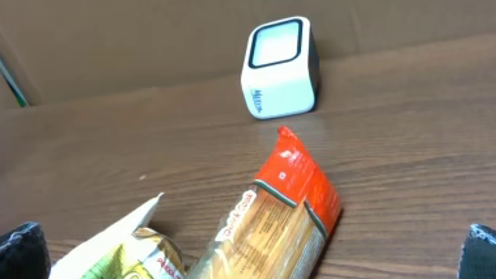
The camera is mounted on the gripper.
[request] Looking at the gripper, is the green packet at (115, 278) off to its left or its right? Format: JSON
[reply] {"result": "left"}
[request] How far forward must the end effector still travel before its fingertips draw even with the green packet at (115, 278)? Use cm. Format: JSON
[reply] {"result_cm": 15.7}
